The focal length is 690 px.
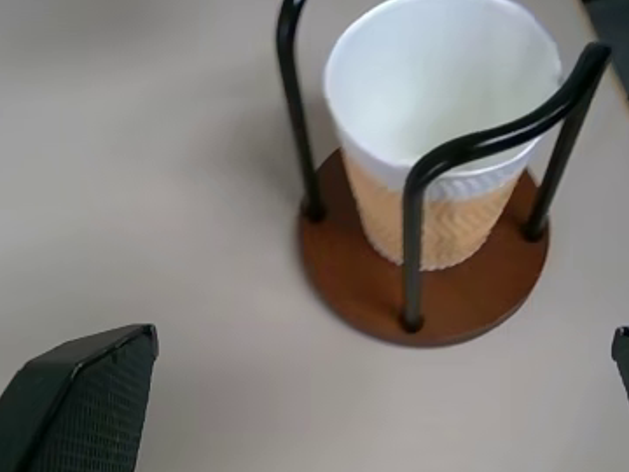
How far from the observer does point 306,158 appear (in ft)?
0.855

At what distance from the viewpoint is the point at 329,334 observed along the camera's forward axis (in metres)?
0.286

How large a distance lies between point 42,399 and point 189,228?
9.58 inches

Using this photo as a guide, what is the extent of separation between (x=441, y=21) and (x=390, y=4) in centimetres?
1.9

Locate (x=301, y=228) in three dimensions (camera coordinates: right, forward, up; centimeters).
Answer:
(-0.6, 30.1, 0.3)

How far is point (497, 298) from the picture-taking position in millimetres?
278

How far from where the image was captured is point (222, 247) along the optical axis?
30.6 centimetres

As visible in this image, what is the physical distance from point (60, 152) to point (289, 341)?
0.149 m

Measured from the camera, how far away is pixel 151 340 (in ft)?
0.330

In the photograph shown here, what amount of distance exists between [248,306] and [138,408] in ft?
0.651

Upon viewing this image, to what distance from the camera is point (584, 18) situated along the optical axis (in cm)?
34.8

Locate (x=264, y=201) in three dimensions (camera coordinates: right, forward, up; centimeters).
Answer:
(-2.2, 31.4, 1.5)

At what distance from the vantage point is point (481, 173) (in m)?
0.204

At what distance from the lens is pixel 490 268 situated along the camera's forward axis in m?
0.285

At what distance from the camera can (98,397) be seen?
79 mm

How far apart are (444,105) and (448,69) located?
0.015 meters

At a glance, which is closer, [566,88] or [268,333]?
[566,88]

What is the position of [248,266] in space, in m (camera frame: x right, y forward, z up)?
(-0.029, 0.301, -0.014)

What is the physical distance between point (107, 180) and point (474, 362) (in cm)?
18.6
